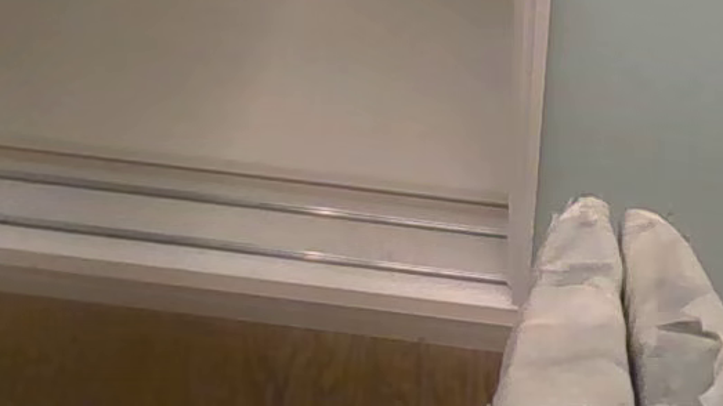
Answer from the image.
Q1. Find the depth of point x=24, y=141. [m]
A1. about 0.798 metres

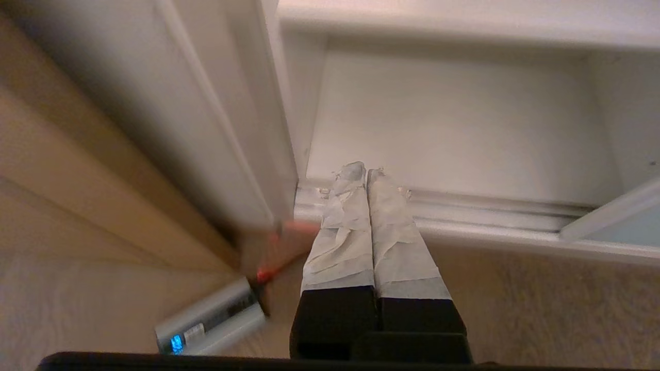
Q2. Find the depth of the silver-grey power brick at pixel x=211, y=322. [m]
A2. about 0.697 metres

